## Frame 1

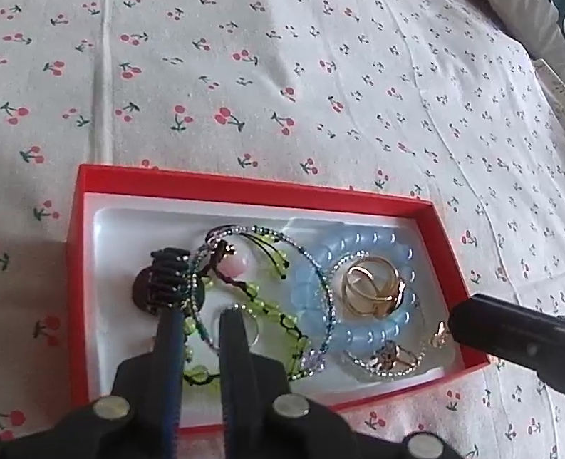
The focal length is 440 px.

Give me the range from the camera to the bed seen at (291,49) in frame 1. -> Around 31.6cm.
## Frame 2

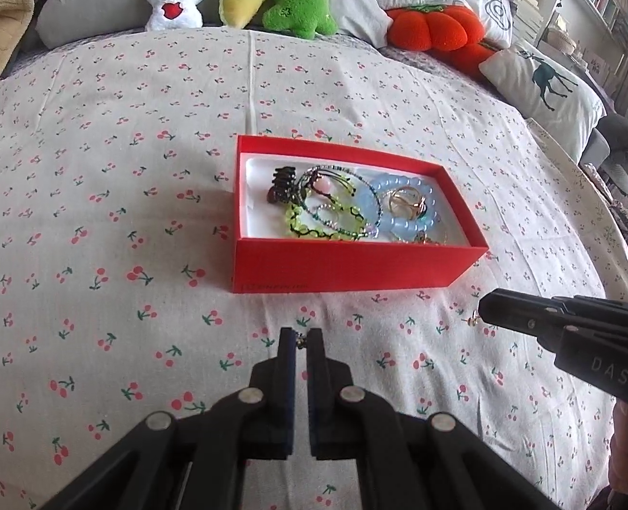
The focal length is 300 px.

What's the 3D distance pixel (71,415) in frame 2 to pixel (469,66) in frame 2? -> 105.1cm or so.
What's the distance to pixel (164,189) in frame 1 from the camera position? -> I'd estimate 15.9cm.
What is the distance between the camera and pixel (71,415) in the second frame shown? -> Estimated at 10.5cm.
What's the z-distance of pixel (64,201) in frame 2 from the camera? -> About 17.8cm from the camera.
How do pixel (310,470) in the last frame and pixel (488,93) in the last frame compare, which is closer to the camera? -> That would be pixel (310,470) in the last frame.
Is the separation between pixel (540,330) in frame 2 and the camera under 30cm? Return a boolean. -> true
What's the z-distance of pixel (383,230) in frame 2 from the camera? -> 19.3cm or so.
